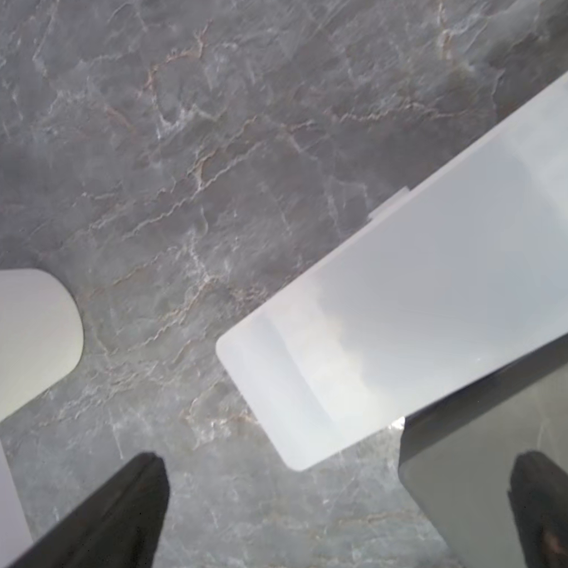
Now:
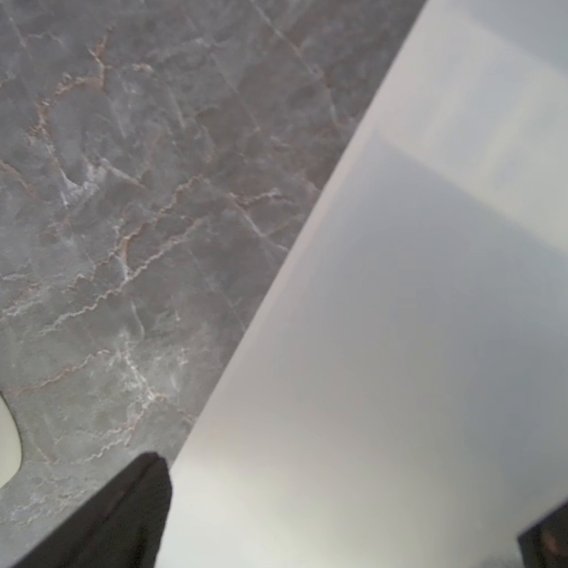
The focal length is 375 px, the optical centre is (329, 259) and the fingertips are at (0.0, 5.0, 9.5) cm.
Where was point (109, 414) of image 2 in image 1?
[170, 299]
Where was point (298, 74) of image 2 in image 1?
[330, 50]
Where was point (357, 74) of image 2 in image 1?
[364, 51]
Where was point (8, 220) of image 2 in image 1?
[109, 152]
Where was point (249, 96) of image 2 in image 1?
[299, 63]
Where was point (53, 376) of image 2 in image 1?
[125, 275]
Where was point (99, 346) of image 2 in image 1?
[170, 244]
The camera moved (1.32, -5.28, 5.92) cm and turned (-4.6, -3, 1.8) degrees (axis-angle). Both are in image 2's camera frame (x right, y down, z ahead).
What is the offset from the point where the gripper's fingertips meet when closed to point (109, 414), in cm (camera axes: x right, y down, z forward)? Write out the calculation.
Same point in image 1: (170, 299)
Lens distortion: small
Without the rotation = (170, 299) rotated by (4.6, 3, -1.8) degrees = (194, 273)
Parallax in y = 273 - 414 = -141 px
Pixels from centre = 273 - 259 = 14 px
Depth = (focal length · move down - pixels from centre · move ahead) / parallax = (375 · (-5.28) - 14 · 5.92) / (-141) = (-1980 - 82.88) / (-141) = -2062.88 / (-141) = 14.6 cm
Right of the camera ≈ -8.6 cm
Down from the camera ≈ 5.6 cm
From the fingertips = (right, down, depth) - fingertips = (-8.6, 5.6, 14.6) - (0.0, 5.0, 9.5) = (-8.6, 0.6, 5.1) cm
Between the fingers? no
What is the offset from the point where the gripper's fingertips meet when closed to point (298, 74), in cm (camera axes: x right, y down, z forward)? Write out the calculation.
Same point in image 1: (330, 50)
Lens distortion: small, but non-square pixels can throw off triangulation
Estimated depth ≈ 9.0 cm
Right of the camera ≈ -0.7 cm
Down from the camera ≈ -4.2 cm
From the fingertips = (right, down, depth) - fingertips = (-0.7, -4.2, 9.0) - (0.0, 5.0, 9.5) = (-0.7, -9.2, -0.5) cm
Between the fingers? no
